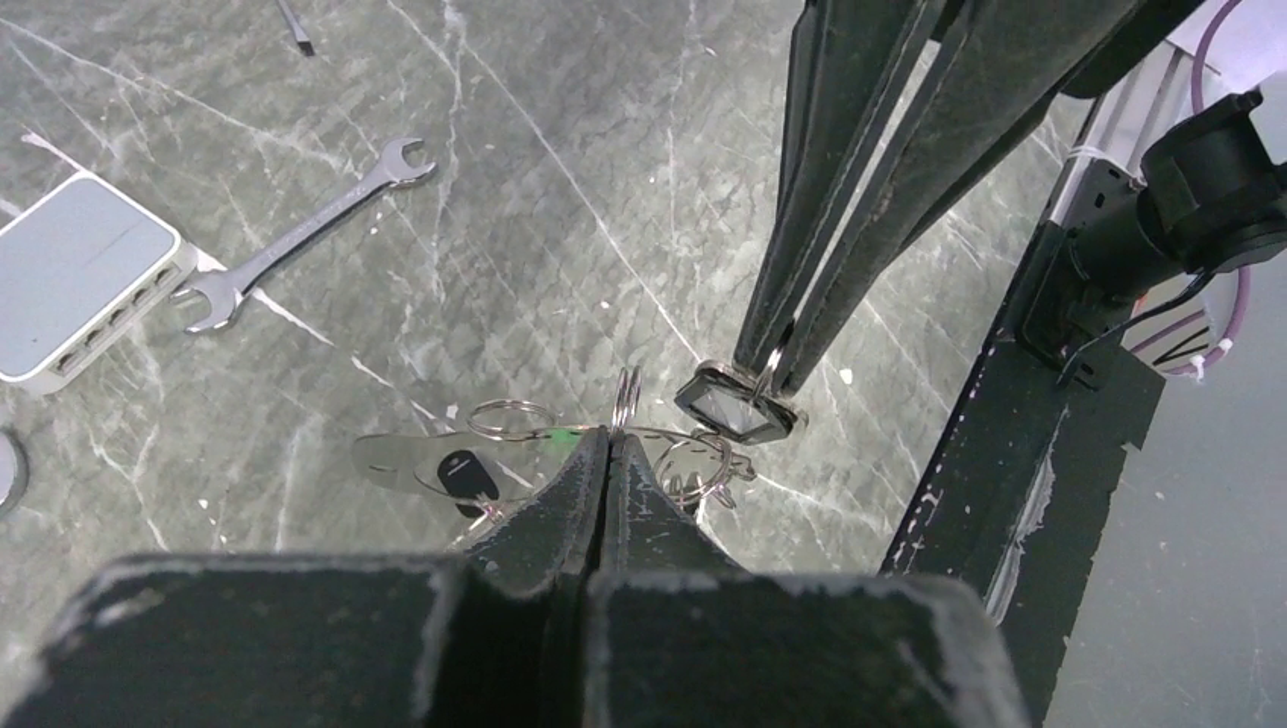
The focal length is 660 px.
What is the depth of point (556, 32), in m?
0.47
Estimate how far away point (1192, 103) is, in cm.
58.2
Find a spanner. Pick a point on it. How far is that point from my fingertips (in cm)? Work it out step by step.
Where the fingertips would meet: at (615, 445), depth ≈ 14.9 cm
Spanner: at (225, 287), depth ≈ 35.6 cm
Ahead = object depth − fingertip depth = 35.6 − 14.9 = 20.7 cm
Right of the fingertips ≈ -22.2 cm
Down from the fingertips ≈ -6.2 cm
Distance = √(ahead² + right² + down²) = √(20.7² + (-22.2)² + (-6.2)²) = 31.0 cm
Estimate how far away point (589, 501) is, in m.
0.10
